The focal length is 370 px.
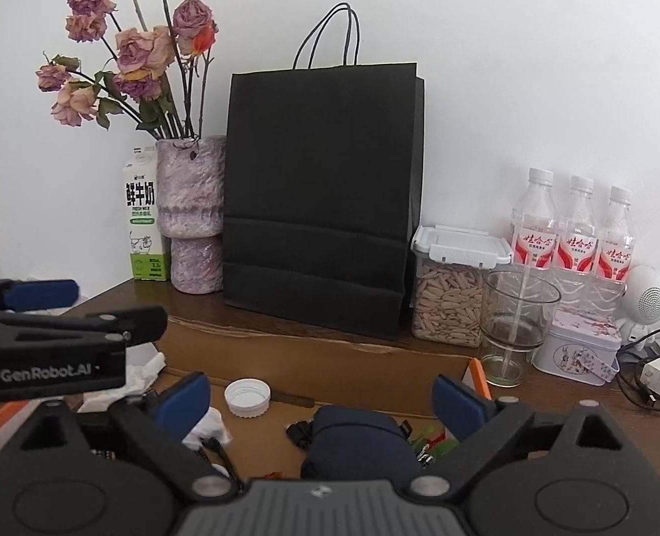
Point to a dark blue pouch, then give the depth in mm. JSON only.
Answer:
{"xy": [356, 443], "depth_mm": 196}

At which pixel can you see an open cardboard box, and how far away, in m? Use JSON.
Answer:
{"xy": [321, 363], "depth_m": 0.314}

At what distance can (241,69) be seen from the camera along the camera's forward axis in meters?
0.527

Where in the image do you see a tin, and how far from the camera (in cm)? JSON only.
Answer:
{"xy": [577, 348], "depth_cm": 35.1}

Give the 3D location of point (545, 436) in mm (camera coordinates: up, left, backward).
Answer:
(-41, -54, -74)

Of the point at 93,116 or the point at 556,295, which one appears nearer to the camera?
the point at 556,295

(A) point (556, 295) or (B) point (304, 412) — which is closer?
(B) point (304, 412)

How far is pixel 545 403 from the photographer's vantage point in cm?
32.6

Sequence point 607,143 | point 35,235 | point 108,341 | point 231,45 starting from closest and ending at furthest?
point 108,341, point 607,143, point 231,45, point 35,235

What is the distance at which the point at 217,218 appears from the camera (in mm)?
519

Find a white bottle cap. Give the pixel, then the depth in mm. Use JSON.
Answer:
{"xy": [248, 397], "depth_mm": 309}

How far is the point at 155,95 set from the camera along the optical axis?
1.355ft

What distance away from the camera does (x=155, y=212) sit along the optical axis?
562mm

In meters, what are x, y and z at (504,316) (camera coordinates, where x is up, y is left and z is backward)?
(-0.047, -0.178, -0.347)

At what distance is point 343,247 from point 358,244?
19 millimetres

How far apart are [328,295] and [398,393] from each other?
0.185 m

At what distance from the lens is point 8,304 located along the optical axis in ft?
0.534

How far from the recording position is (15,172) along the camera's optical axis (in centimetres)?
86.4

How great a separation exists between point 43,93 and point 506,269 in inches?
45.37

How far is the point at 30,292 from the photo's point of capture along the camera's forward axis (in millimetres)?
177

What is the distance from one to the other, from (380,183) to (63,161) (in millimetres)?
836
